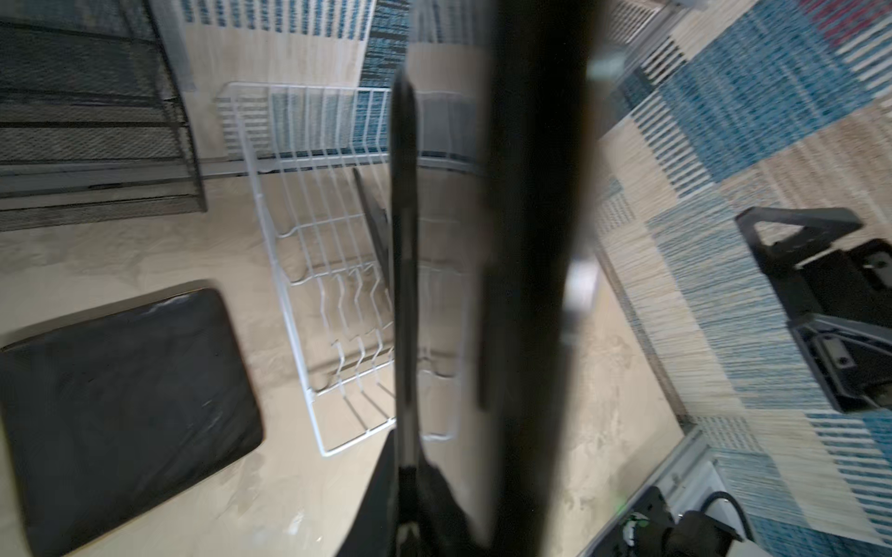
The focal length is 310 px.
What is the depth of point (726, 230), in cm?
59.0
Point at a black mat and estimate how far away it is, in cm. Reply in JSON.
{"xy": [121, 410], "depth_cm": 33.7}
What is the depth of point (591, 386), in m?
0.622
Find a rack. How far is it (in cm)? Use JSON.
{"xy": [298, 242], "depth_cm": 49.1}
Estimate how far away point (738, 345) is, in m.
0.609
